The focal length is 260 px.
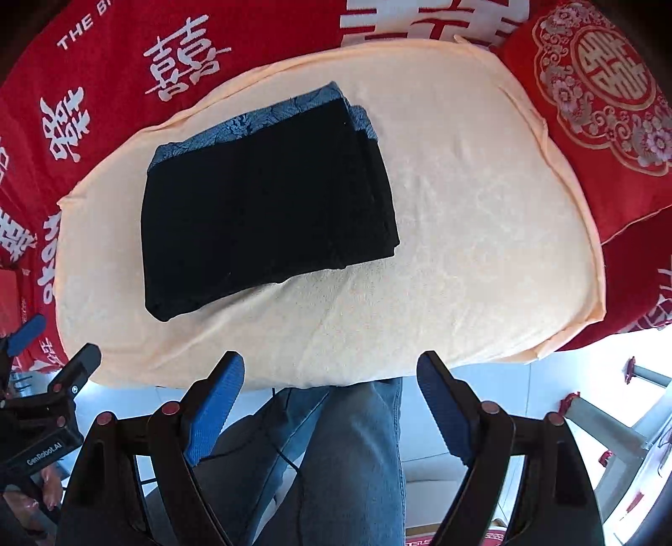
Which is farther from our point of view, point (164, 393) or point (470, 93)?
point (164, 393)

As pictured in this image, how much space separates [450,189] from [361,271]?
14.4 cm

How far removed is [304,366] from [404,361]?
0.405 feet

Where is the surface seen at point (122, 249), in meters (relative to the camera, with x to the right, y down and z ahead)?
(-0.373, -0.065, 0.349)

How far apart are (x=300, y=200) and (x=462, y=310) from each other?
0.688 feet

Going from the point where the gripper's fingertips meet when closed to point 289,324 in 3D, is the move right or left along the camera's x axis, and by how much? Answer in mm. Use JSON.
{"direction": "left", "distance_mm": 50}

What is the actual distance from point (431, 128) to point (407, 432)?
0.893 meters

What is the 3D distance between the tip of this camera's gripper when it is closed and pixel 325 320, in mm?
164

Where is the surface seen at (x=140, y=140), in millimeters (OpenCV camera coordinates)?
(-404, -307, 368)

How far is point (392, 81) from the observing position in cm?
28.6

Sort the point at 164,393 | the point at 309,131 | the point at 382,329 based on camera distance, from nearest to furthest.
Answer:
1. the point at 309,131
2. the point at 382,329
3. the point at 164,393

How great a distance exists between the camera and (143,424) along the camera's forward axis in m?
0.063

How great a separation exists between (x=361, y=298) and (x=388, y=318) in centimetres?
3.8

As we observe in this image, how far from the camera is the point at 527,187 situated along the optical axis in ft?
0.808

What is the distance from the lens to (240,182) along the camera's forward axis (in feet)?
0.746

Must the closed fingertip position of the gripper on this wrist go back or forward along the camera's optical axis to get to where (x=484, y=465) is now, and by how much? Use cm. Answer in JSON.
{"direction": "back", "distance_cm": 8.2}

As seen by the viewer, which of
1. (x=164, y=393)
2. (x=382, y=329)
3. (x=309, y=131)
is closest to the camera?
(x=309, y=131)

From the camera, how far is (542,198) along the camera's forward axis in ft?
0.794

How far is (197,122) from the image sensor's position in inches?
13.93

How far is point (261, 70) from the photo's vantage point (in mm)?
316

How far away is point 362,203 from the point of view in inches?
7.88

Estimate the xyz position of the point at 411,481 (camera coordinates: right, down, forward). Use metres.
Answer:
(0.320, 0.782, 0.775)

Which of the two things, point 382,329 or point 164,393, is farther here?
point 164,393

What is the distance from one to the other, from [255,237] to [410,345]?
0.205 meters

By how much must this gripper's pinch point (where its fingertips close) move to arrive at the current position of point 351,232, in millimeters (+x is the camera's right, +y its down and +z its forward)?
(15, -78, 71)

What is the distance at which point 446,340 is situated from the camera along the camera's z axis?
0.276 meters

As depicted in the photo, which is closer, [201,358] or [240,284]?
[240,284]
